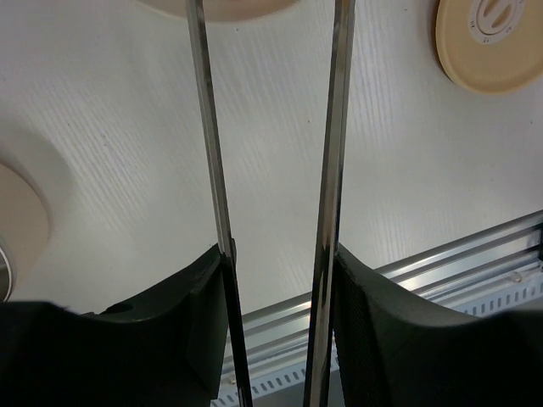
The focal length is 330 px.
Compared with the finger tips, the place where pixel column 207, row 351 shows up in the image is lower.
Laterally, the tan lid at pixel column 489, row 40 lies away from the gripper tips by 15 centimeters to the right.
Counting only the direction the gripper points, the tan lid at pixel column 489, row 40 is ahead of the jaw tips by 16 centimeters.
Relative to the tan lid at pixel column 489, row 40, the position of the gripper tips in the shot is lower.
